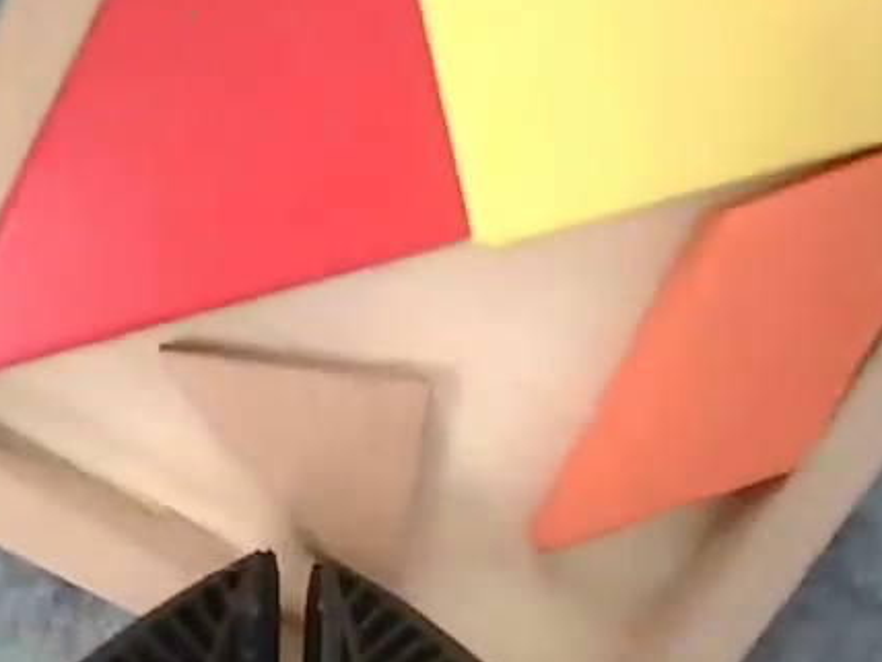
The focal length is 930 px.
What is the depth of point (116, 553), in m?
0.116
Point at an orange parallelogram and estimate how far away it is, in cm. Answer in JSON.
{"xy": [736, 347], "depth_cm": 11.4}
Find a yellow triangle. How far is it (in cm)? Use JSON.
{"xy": [654, 58], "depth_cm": 10.6}
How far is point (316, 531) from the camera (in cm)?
12.3
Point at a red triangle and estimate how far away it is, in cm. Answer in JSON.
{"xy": [223, 141], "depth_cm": 10.7}
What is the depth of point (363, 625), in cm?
10.6
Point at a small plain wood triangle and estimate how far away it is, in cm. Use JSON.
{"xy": [314, 442], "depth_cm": 12.0}
